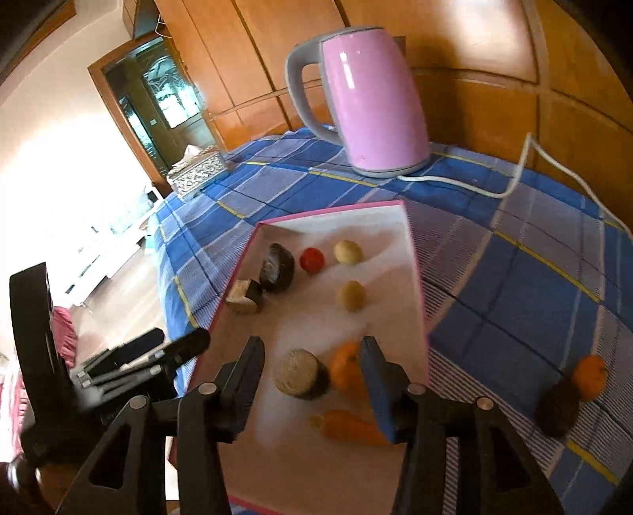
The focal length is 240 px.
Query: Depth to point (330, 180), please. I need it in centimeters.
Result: About 39.2 cm from the camera.
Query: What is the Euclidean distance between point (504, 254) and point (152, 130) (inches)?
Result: About 181.0 in.
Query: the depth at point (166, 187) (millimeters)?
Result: 2094 mm.
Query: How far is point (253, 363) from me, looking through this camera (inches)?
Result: 3.8 in.
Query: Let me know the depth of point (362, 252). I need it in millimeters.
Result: Somewhere near 254 mm.
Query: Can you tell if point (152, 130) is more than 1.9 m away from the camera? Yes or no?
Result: yes
